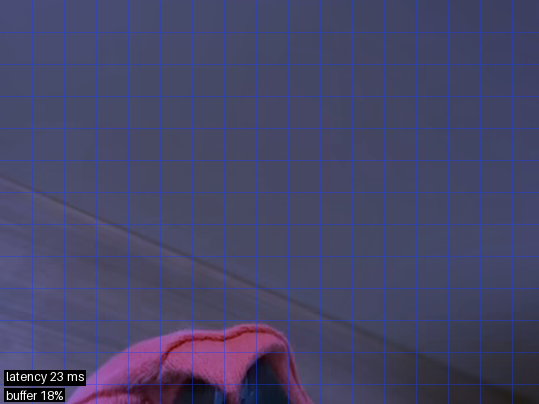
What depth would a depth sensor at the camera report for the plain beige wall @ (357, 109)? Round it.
67 centimetres

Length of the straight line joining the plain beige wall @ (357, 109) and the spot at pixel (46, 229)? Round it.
51 centimetres

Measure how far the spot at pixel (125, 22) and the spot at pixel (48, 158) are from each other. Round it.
27 centimetres

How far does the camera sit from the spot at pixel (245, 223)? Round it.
81 centimetres

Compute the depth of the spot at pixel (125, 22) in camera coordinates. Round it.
61 centimetres

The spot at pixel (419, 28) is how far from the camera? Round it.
60 centimetres

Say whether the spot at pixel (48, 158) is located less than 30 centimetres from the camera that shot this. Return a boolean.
false

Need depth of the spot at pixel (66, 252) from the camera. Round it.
74 centimetres

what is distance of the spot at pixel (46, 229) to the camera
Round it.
75 centimetres

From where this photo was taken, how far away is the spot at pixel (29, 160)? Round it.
75 centimetres

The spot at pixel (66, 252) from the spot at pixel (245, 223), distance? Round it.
29 centimetres

